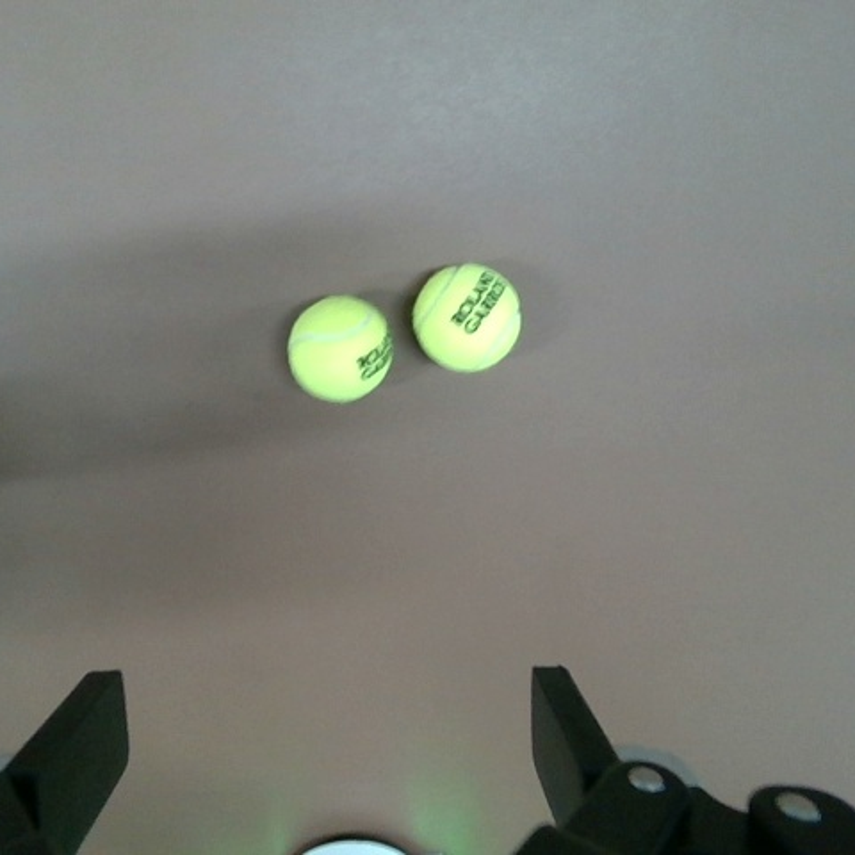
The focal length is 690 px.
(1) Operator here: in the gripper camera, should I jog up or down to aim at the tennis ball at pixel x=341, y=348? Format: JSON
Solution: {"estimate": "up"}
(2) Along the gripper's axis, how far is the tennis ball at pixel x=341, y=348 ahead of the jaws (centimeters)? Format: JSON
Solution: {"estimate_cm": 27.5}
